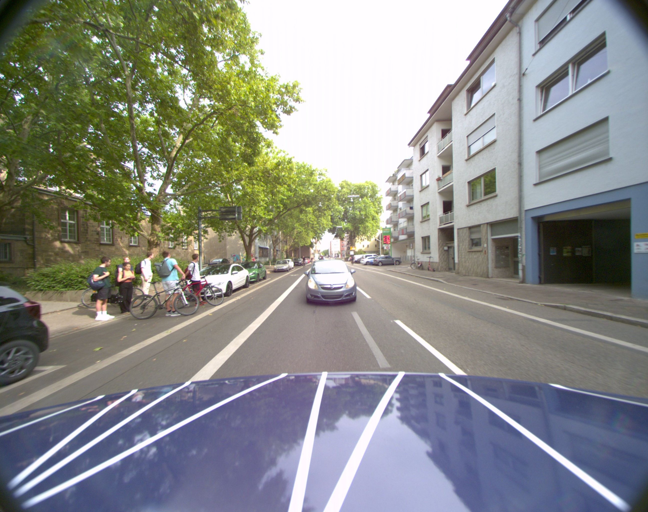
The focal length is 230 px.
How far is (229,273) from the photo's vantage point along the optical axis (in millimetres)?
10483

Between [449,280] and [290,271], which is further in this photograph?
[290,271]

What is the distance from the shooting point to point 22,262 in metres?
17.9

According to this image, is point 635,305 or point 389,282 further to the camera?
point 389,282

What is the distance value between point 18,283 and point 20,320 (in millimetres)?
15368

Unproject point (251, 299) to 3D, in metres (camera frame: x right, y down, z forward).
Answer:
(-3.09, 1.72, 9.52)

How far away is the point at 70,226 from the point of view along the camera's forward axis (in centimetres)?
2159

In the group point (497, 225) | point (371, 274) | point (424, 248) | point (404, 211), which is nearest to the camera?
point (497, 225)

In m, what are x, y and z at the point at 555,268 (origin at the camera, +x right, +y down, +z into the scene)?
(10.13, 0.42, 10.02)

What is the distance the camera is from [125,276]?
23.6ft

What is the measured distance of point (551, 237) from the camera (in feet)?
33.1

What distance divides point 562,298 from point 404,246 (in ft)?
134

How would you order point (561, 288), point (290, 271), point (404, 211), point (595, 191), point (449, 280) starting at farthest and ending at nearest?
1. point (404, 211)
2. point (290, 271)
3. point (449, 280)
4. point (561, 288)
5. point (595, 191)

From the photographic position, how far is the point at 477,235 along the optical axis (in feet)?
44.8

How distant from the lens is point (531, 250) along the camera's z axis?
1006 centimetres

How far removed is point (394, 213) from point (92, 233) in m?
44.2

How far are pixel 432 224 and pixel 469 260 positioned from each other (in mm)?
5533

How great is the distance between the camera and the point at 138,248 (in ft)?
95.9

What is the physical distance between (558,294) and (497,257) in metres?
4.34

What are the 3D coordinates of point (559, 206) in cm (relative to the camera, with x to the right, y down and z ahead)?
(908, -201, 881)

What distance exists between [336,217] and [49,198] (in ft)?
202

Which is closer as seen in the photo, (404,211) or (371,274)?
(371,274)

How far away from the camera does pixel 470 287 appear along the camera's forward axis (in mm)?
11583
